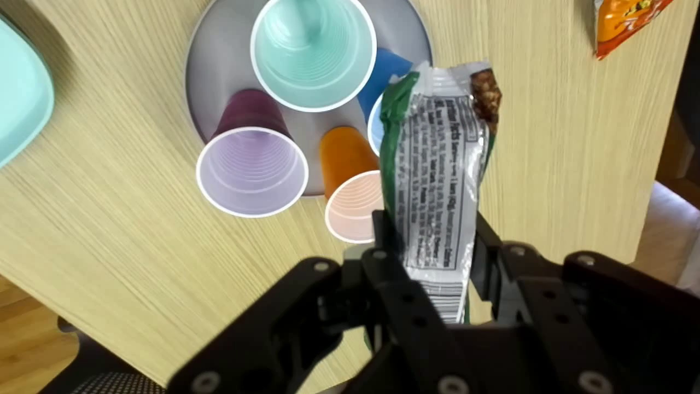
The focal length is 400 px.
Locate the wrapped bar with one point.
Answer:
(440,180)

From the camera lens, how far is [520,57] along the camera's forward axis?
471 millimetres

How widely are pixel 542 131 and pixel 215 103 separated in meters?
0.422

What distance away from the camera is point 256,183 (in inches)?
15.09

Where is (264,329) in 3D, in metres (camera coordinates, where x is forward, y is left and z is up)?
(0.094, 0.021, -0.031)

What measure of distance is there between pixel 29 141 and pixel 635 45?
26.74 inches

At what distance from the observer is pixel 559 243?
0.708 m

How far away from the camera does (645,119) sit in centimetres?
57.9

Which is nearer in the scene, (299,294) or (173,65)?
(299,294)

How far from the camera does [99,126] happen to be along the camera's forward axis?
0.409m

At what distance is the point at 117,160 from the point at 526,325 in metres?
0.457

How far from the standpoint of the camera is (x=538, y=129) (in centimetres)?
54.1

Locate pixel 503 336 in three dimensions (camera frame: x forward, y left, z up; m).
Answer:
(0.093, -0.035, -0.032)

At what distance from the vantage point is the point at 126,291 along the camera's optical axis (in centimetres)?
55.2

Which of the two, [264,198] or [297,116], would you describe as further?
[297,116]

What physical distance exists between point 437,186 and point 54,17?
15.24 inches

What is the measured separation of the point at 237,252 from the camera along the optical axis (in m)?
0.553

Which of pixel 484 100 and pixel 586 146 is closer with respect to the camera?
pixel 484 100
